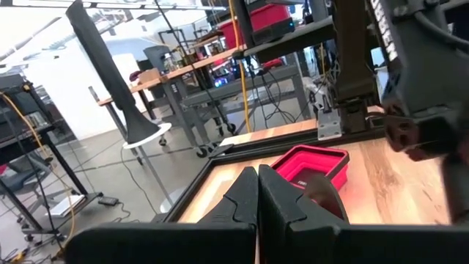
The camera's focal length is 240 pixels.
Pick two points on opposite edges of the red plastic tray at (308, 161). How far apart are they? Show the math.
Real size ≈ 12.3 cm
Opposite edges: (274, 163), (346, 172)
Size in the image = √((346 - 274)² + (172 - 163)²) = 73 px
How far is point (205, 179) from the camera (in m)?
0.60
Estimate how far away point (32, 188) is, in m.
2.66
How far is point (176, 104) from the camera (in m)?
2.55
